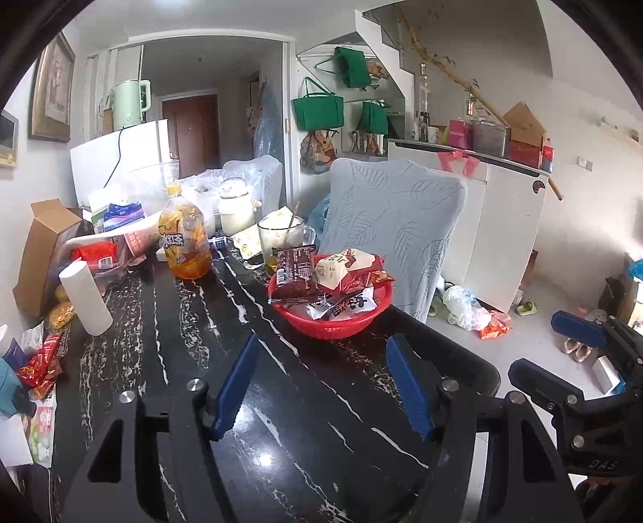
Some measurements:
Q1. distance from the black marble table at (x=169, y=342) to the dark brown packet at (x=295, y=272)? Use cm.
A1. 23.1cm

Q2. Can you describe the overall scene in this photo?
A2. A cluttered black table with white veins holds a red basket of packets, a bottle, a cardboard box and other household items. Black gripper parts with blue pads reach in from the bottom and right. Behind the table are a chair with a pale patterned cover, a white cabinet and a doorway to another room.

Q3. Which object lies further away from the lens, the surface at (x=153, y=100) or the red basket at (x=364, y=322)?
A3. The surface at (x=153, y=100)

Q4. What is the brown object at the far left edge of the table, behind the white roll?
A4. An open cardboard box.

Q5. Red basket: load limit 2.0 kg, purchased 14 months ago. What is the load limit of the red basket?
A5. The red basket's load limit is 2.0 kg.

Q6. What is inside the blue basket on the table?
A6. The basket is red; it holds packets.

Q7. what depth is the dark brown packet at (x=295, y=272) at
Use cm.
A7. 31.4cm

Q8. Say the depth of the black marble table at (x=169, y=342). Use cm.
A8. 32.1cm

